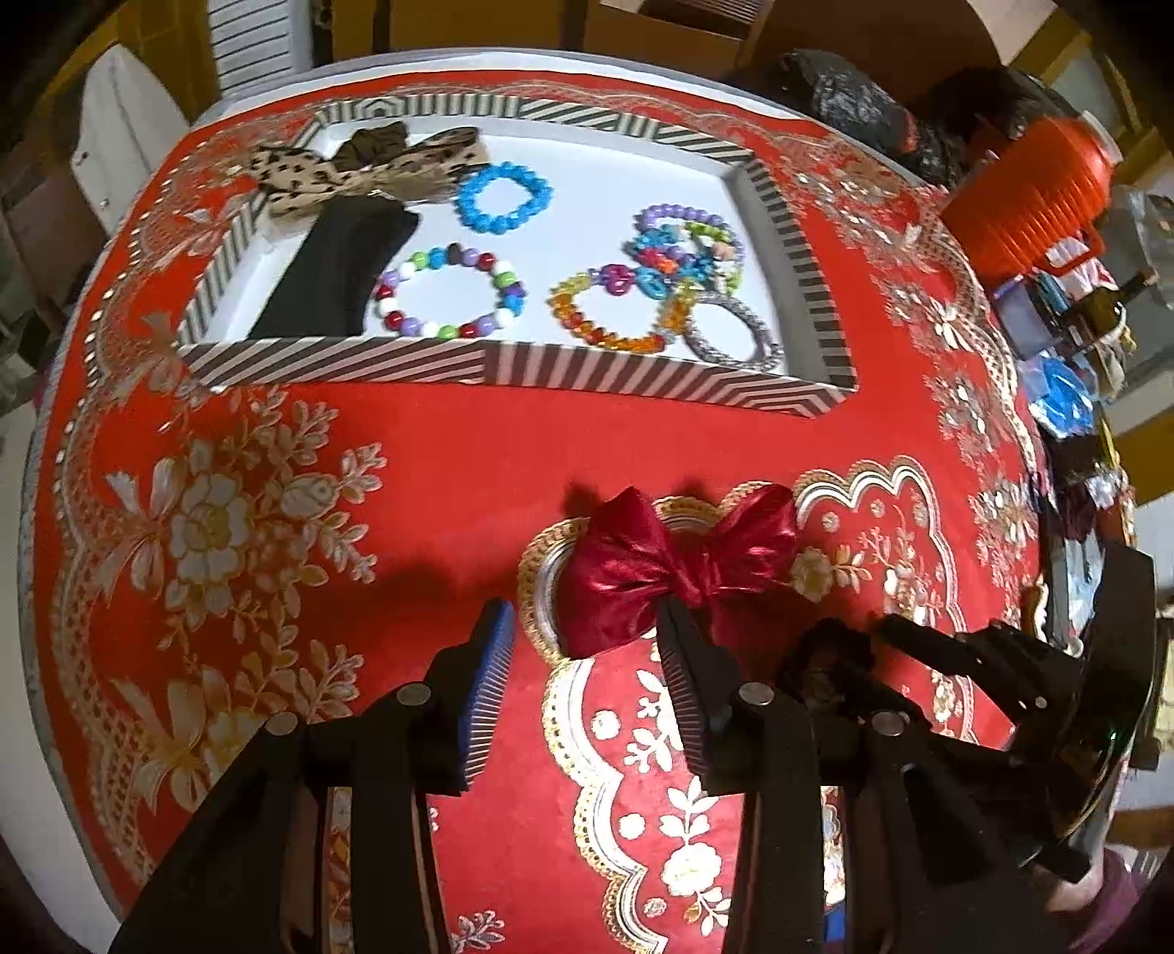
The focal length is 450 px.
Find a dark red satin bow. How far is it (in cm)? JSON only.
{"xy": [677, 560], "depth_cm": 16.6}
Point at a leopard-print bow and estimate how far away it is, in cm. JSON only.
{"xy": [354, 174], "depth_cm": 18.7}
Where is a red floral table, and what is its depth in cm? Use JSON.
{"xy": [456, 464], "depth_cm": 17.9}
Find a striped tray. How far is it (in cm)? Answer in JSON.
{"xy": [484, 364], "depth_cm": 17.1}
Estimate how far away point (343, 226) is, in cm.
16.7
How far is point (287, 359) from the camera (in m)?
0.149
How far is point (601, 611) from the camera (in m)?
0.162
